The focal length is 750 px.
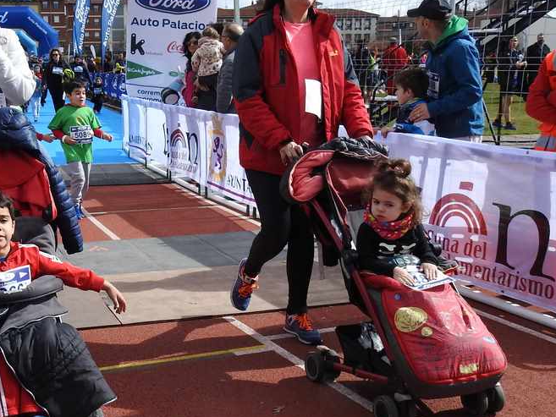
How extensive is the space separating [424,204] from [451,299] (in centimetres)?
280

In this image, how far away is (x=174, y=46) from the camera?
15900mm

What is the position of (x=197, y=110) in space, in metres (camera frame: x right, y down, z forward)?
(-1.19, -1.45, 10.98)

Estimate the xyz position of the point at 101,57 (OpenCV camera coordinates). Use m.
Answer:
(-7.41, -6.33, 30.71)

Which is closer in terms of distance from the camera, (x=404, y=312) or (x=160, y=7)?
(x=404, y=312)

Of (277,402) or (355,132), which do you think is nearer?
(277,402)

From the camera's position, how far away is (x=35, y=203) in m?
3.97

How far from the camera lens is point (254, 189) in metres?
4.99

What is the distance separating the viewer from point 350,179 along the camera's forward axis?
14.8ft

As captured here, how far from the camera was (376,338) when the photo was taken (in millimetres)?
4295

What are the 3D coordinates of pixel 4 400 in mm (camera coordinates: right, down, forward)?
(-1231, 869, 3231)

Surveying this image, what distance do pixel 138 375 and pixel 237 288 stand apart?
3.23ft

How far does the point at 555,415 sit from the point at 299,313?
1646 millimetres

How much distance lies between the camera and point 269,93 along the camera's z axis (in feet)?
15.9

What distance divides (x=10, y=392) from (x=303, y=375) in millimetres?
1962

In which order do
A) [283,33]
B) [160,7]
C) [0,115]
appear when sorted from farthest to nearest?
[160,7] → [283,33] → [0,115]

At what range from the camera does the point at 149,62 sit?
1610 centimetres

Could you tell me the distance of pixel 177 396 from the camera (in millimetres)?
4273

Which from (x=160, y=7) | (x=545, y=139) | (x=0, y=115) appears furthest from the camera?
(x=160, y=7)

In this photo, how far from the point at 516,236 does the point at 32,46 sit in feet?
15.9

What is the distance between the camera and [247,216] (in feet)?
31.6

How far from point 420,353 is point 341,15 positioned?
26786 millimetres

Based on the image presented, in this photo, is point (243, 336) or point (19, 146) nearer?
point (19, 146)
